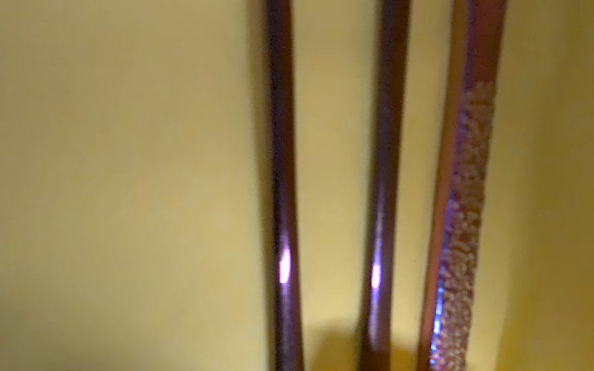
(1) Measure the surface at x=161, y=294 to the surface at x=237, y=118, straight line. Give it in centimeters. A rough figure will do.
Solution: Somewhere around 3 cm.
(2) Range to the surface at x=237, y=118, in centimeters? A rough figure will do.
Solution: The depth is 7 cm.
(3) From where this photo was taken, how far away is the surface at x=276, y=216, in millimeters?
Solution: 78 mm, roughly.
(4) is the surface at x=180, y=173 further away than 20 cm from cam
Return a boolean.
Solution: false
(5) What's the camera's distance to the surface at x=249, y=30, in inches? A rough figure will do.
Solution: Looks like 3 in.
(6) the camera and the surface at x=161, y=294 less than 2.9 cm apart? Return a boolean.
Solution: false
